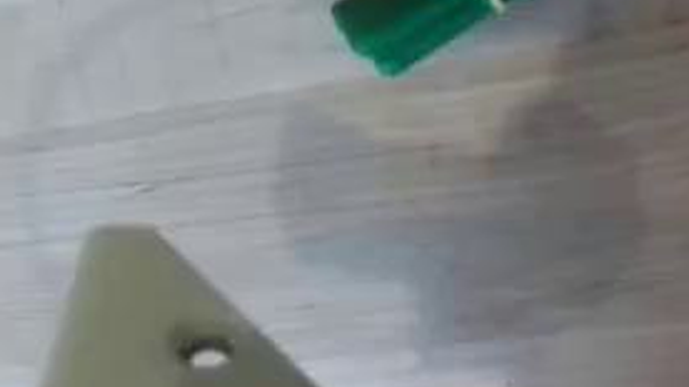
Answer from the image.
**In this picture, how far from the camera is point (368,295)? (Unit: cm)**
It's about 30.7 cm away.

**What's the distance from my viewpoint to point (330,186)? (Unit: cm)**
It's about 30.4 cm away.

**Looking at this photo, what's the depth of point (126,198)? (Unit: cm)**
Maybe 31.8 cm.

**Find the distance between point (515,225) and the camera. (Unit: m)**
Estimated at 0.295 m.

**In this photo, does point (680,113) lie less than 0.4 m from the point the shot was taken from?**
yes

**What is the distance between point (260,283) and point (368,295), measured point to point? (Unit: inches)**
Looks like 1.5 in.

